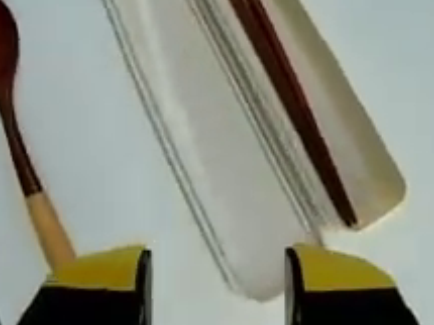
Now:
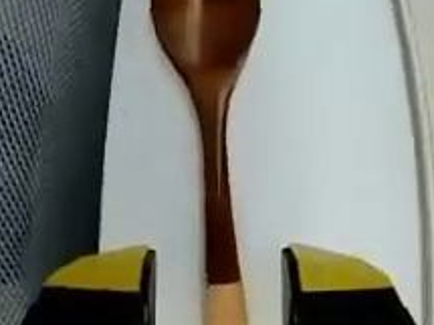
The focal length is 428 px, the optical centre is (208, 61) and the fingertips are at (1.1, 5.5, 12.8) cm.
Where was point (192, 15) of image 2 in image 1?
out of view
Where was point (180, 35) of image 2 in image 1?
out of view
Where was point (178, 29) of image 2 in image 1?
out of view
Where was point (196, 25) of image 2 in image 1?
out of view
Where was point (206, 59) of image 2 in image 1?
out of view
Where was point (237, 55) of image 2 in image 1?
[10, 66]
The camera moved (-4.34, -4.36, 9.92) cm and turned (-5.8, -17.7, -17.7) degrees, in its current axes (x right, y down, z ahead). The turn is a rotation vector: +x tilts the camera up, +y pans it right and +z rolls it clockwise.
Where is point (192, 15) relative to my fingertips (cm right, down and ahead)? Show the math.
Same point in image 1: out of view, so can't triangulate
Depth by eye ~ 15.1 cm
Right of the camera = (x - centre x) * depth / focal length = (192 - 208) * 15.1 / 428 = -0.6 cm
Down from the camera = (y - centre y) * depth / focal length = (15 - 61) * 15.1 / 428 = -1.6 cm
From the fingertips = (right, down, depth) - fingertips = (-0.6, -1.6, 15.1) - (1.1, 5.5, 12.8) = (-1.7, -7.1, 2.3) cm
Between the fingers? no
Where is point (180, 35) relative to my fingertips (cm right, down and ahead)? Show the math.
Same point in image 1: out of view, so can't triangulate
Depth by eye ~ 15.1 cm
Right of the camera = (x - centre x) * depth / focal length = (180 - 208) * 15.1 / 428 = -1.0 cm
Down from the camera = (y - centre y) * depth / focal length = (35 - 61) * 15.1 / 428 = -0.9 cm
From the fingertips = (right, down, depth) - fingertips = (-1.0, -0.9, 15.1) - (1.1, 5.5, 12.8) = (-2.1, -6.4, 2.3) cm
Between the fingers? no
